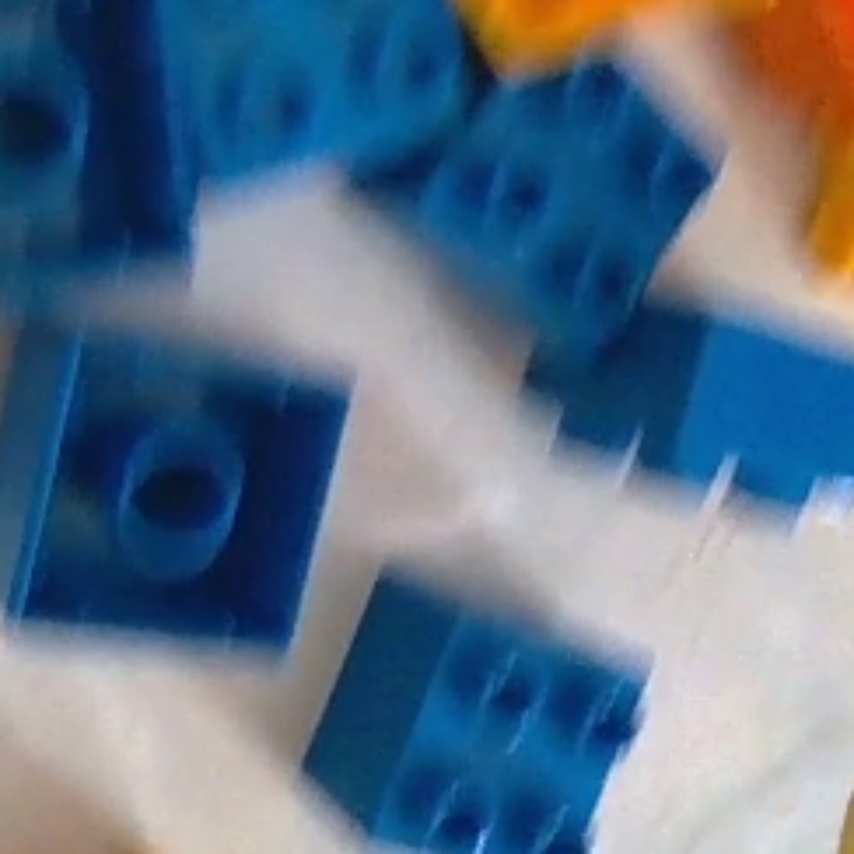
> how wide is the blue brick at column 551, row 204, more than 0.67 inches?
Yes.
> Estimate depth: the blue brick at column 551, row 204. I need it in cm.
Approximately 15.5 centimetres.
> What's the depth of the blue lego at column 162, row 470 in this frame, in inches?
Approximately 5.7 inches.
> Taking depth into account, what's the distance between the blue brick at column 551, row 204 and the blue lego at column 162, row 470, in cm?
Approximately 5.2 centimetres.
